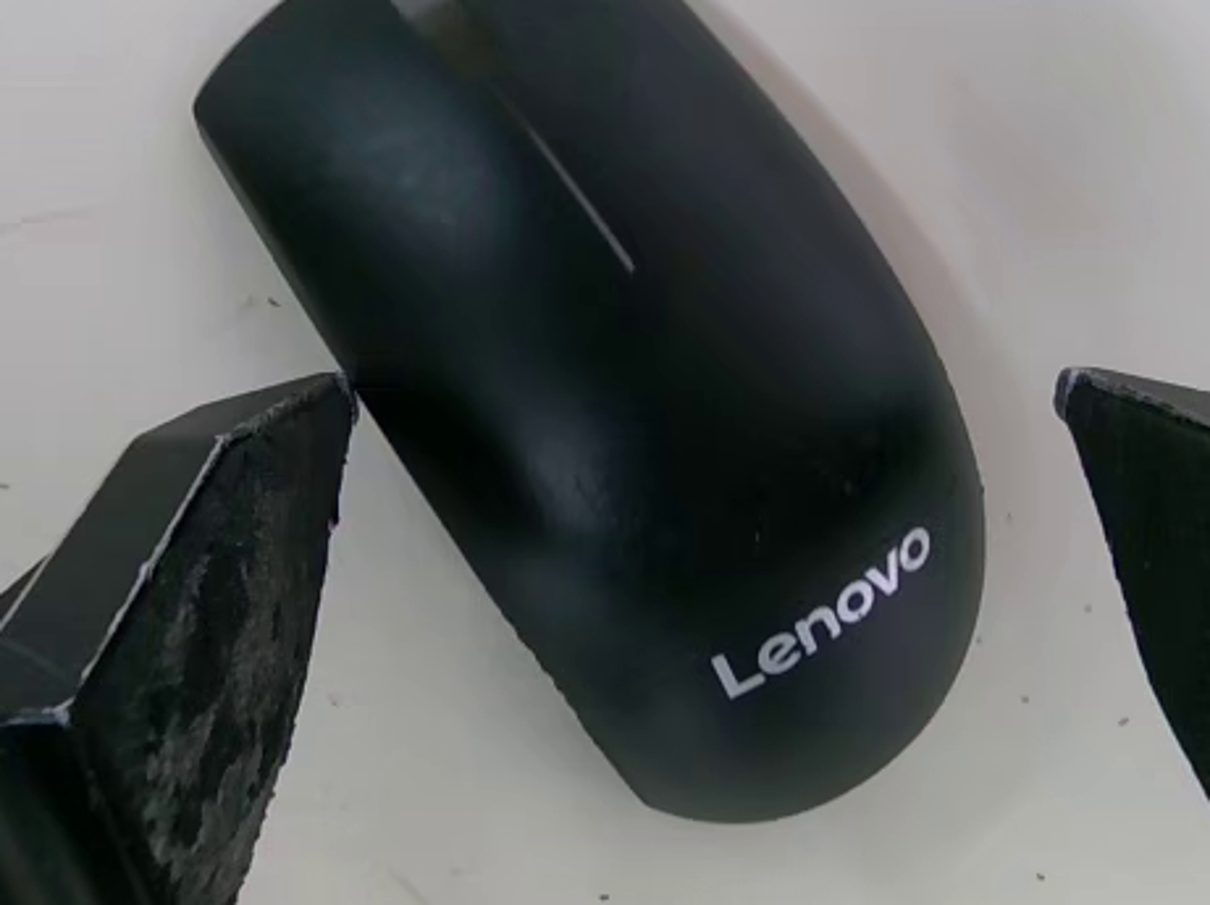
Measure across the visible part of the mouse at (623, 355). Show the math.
Real size ≈ 5.4 cm
Edge pixels: (422, 490), (848, 206)
Size in the image = √((848 − 422)² + (490 − 206)²) = 512 px
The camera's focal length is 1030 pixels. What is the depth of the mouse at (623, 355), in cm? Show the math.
Distance from the camera = focal length × real size / size in the image = 1030 × 5.4 / 512 = 10.9 cm
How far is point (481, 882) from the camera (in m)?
0.103
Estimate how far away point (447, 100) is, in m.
0.106
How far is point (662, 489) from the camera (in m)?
0.097
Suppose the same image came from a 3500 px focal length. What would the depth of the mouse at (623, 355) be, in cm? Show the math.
Distance from the camera = focal length × real size / size in the image = 3500 × 5.4 / 512 = 36.9 cm
